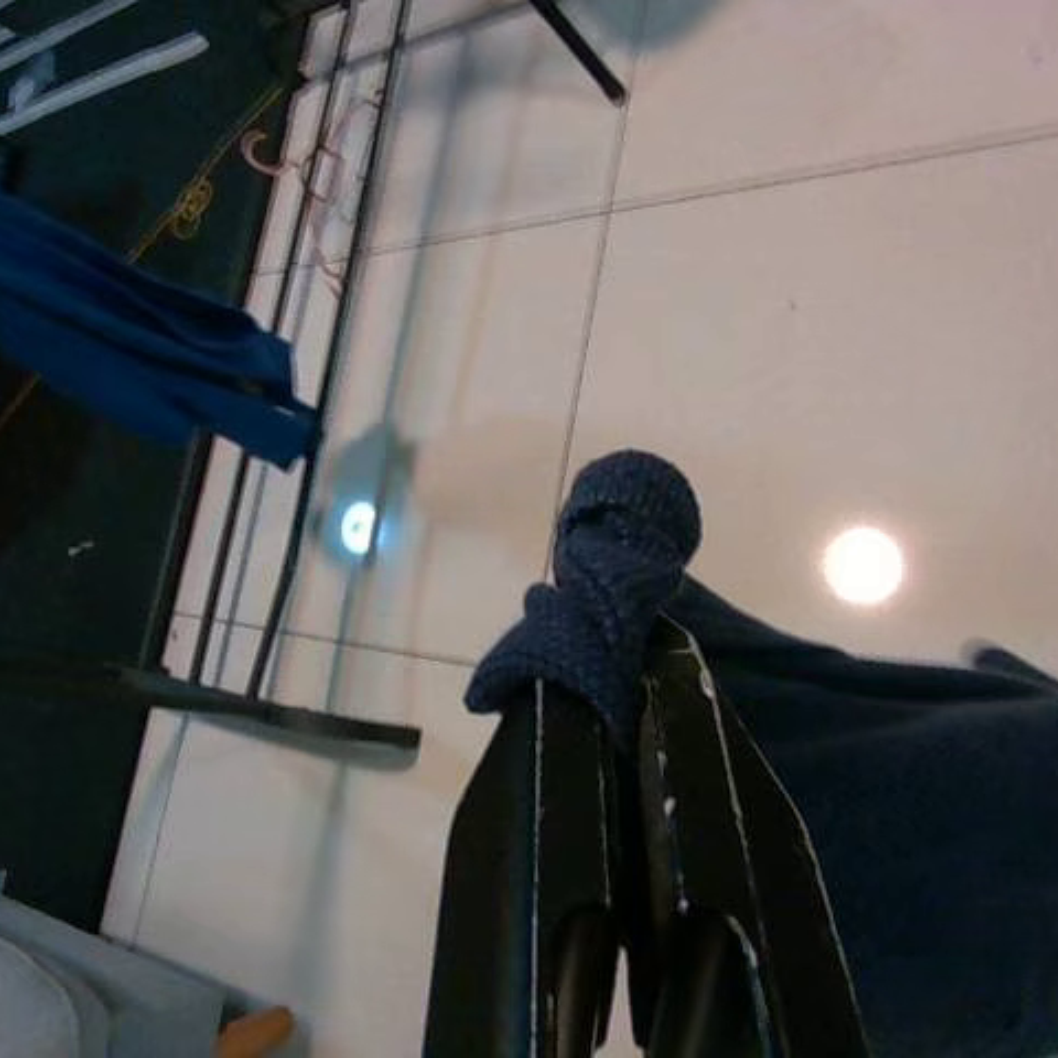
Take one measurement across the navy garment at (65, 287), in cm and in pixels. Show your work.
Real size: about 12.8 cm
Endpoints: (27, 364), (88, 241)
Size in pixels = sqrt((88 - 27)^2 + (364 - 241)^2) = 137 px
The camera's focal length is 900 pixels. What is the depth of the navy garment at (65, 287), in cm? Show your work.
Distance = focal length * real size / size in pixels = 900 * 12.8 / 137 = 84.1 cm
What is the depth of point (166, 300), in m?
0.89
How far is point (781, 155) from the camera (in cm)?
98.2
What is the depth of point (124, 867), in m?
1.30
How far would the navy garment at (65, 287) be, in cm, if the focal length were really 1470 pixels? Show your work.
Distance = focal length * real size / size in pixels = 1470 * 12.8 / 137 = 137.3 cm
